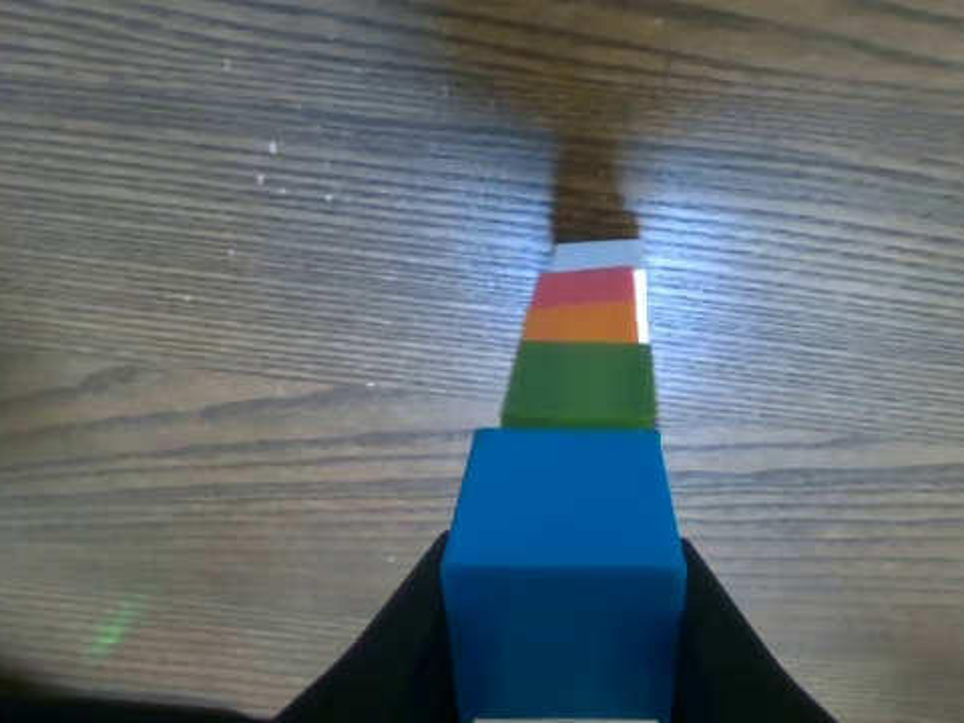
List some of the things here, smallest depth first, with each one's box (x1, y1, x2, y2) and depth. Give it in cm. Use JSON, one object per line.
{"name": "green block", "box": [502, 341, 657, 428], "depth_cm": 11.3}
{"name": "orange block", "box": [522, 301, 639, 343], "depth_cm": 13.3}
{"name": "red block", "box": [530, 267, 635, 309], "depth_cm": 15.1}
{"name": "white block", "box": [548, 239, 643, 271], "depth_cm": 19.1}

